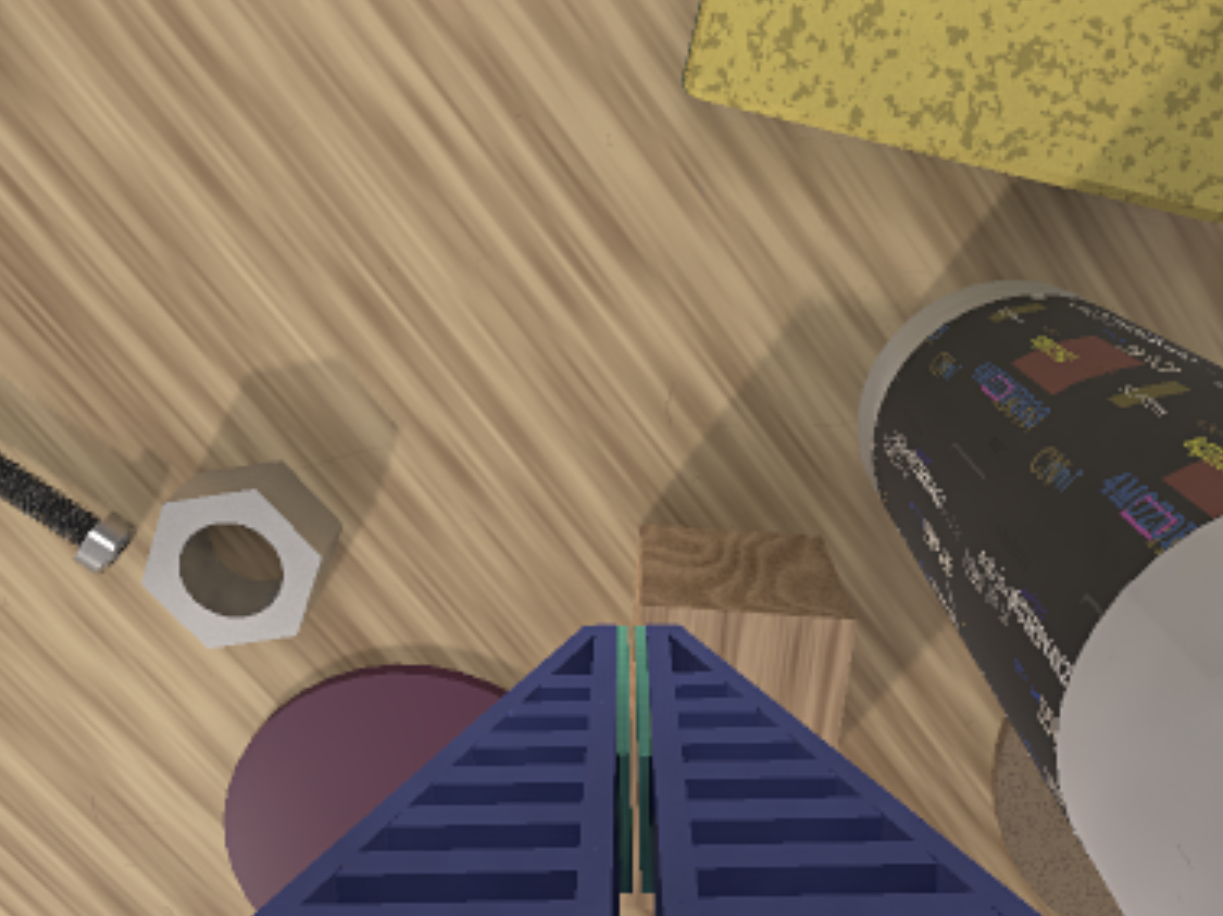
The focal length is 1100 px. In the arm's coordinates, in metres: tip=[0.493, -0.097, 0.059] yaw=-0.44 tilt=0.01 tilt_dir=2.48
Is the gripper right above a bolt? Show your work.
Bolt: at (8, 480)
Where the gripper would land: (631, 399)
Offset right in the image ≈ -0.126 m
Offset up in the image ≈ -0.012 m
Image right, in the arm's axes = (cos(yaw), sin(yaw)) = (cos(-0.44), sin(-0.44)) = (0.905, -0.426)
Image up, in the arm's axes = (-sin(yaw), cos(yaw)) = (0.426, 0.905)
Move = offset right · image right + offset up · image up = -0.126 · (0.905, -0.426) + (-0.012) · (0.426, 0.905) = (-0.119, 0.043) m
Target = tip + move = (0.493, -0.097) + (-0.119, 0.043) = (0.374, -0.054) m
Length of the move = √((-0.119)² + 0.043²) = 0.127 m
Lined up (within 0.02 m)? 0.127 ≥ 0.02, so no
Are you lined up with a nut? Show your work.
Nut: at (226, 591)
Where the gripper would land: (631, 399)
Offset right in the image ≈ -0.085 m
Offset up in the image ≈ -0.037 m
Image right, in the arm's axes = (cos(yaw), sin(yaw)) = (cos(-0.44), sin(-0.44)) = (0.905, -0.426)
Image up, in the arm's axes = (-sin(yaw), cos(yaw)) = (0.426, 0.905)
Move = offset right · image right + offset up · image up = -0.085 · (0.905, -0.426) + (-0.037) · (0.426, 0.905) = (-0.093, 0.003) m
Target = tip + move = (0.493, -0.097) + (-0.093, 0.003) = (0.400, -0.094) m
Length of the move = √((-0.093)² + 0.003²) = 0.093 m
Lined up (within 0.02 m)? 0.093 ≥ 0.02, so no
